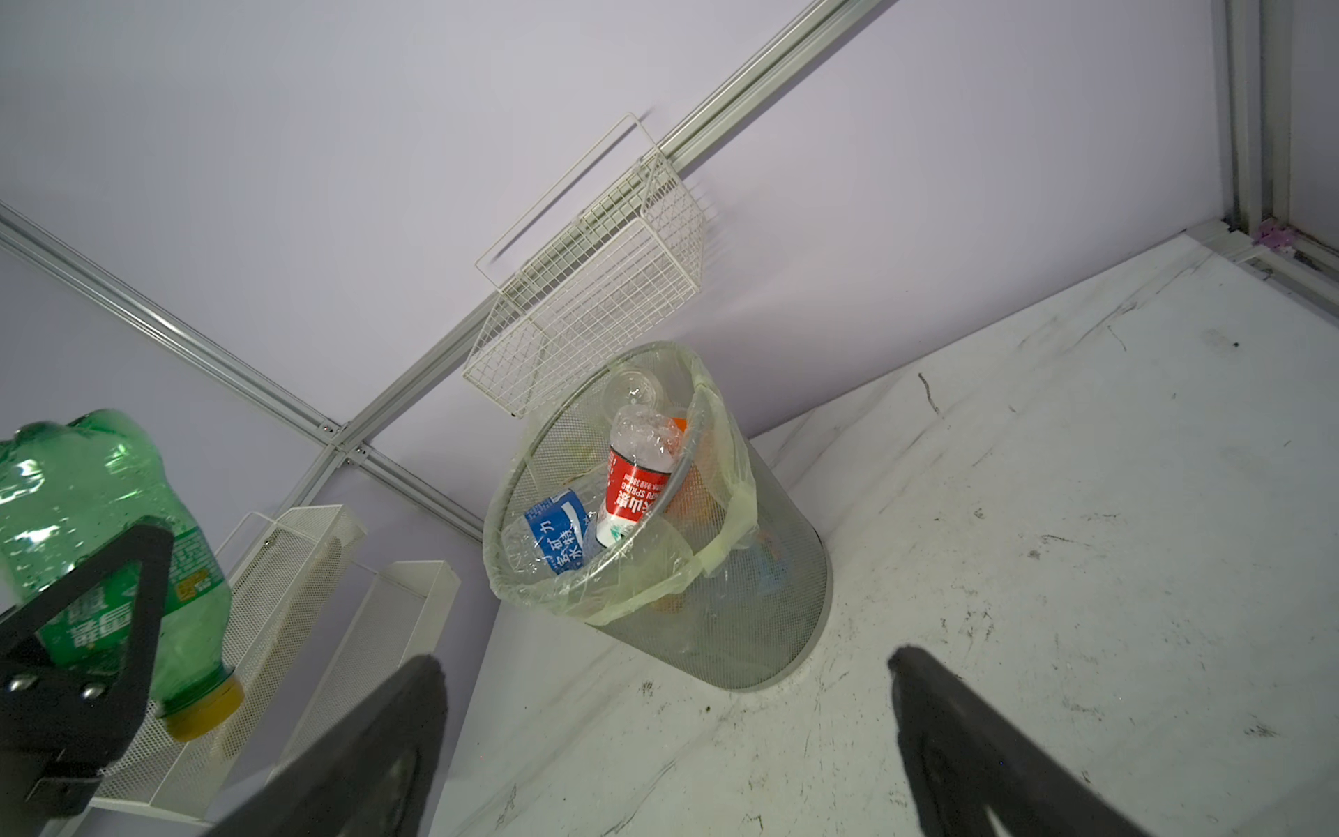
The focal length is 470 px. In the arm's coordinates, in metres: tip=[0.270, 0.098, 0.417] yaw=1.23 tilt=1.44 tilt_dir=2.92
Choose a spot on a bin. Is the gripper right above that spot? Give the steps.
Bin: at (713, 588)
Where the gripper would land: below the image
Offset right in the image ~ -0.127 m
Offset up in the image ~ 0.180 m
Image right, in the arm's axes = (cos(yaw), sin(yaw)) = (cos(1.23), sin(1.23)) = (0.334, 0.942)
Image up, in the arm's axes = (-sin(yaw), cos(yaw)) = (-0.942, 0.334)
Move = offset right * image right + offset up * image up = -0.127 * (0.334, 0.942) + 0.180 * (-0.942, 0.334) = (-0.212, -0.060) m
Target = tip + move = (0.270, 0.098) + (-0.212, -0.060) = (0.058, 0.038) m
Length of the move = sqrt((-0.212)**2 + (-0.060)**2) = 0.220 m
Lined up (within 0.02 m)? 0.220 >= 0.02, so no
